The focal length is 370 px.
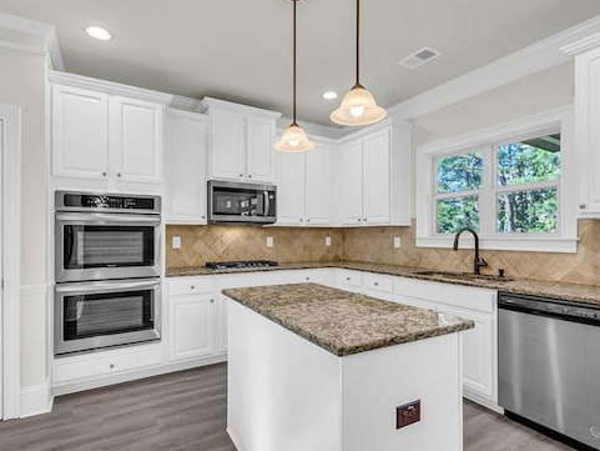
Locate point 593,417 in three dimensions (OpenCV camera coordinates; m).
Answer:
(1.64, 1.08, 2.10)

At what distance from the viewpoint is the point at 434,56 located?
308cm

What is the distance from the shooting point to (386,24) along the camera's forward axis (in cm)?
260

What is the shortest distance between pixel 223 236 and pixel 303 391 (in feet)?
9.66

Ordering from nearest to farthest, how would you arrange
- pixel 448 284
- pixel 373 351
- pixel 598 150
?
pixel 373 351, pixel 598 150, pixel 448 284

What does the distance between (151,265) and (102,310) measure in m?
0.52

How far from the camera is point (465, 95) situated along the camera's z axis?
3504 millimetres

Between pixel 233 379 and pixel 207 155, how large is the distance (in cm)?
229

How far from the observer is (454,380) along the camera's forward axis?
1.45 metres

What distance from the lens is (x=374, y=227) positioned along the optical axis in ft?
15.1

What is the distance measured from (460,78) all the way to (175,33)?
2498 millimetres

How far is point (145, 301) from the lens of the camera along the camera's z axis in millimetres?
3149

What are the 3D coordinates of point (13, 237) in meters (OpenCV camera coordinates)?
(-1.97, 0.09, 2.47)

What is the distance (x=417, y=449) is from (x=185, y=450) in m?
1.44

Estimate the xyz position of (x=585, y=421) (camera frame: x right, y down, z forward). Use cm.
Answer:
(162, 111, 212)

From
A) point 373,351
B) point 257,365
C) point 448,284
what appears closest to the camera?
point 373,351

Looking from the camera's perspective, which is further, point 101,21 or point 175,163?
point 175,163

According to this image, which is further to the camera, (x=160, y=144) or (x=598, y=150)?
(x=160, y=144)

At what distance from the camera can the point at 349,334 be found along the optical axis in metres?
1.29

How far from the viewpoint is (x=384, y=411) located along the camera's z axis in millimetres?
1294

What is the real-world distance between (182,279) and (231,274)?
18.6 inches

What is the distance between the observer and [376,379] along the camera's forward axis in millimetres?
1271

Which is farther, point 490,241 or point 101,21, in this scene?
point 490,241
